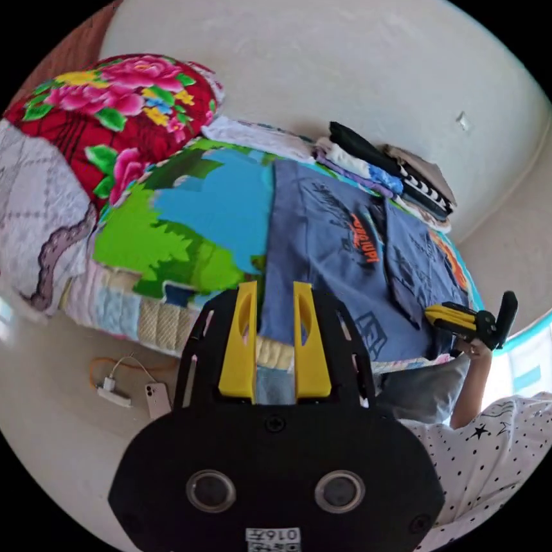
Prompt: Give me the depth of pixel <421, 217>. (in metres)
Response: ~0.83 metres

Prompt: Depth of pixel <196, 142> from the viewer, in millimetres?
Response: ~499 millimetres

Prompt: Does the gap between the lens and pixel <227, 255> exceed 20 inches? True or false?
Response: False

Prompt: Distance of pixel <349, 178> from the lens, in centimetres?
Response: ~74 centimetres

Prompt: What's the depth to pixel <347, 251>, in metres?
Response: ~0.38 metres

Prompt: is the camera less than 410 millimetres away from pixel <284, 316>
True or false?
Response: True

